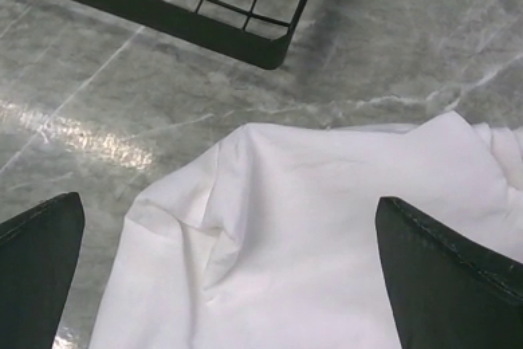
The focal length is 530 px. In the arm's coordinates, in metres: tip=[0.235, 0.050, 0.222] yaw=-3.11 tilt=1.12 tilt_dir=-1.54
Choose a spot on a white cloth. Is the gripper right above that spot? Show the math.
White cloth: at (244, 346)
Where the gripper would land: (238, 242)
Error right in the picture ≈ 0.004 m
Error up in the picture ≈ -0.063 m
Picture right, in the arm's axes = (cos(yaw), sin(yaw)) = (cos(-3.11), sin(-3.11)) = (-1.000, -0.032)
Picture up, in the arm's axes = (-sin(yaw), cos(yaw)) = (0.032, -1.000)
Move = error right × picture right + error up × picture up = 0.004 × (-1.000, -0.032) + (-0.063) × (0.032, -1.000) = (-0.006, 0.063) m
New position = tip + move = (0.235, 0.050) + (-0.006, 0.063) = (0.229, 0.113) m
Length of the move = √((-0.006)² + 0.063²) = 0.063 m
Lined up (within 0.02 m)? 0.063 ≥ 0.02, so no
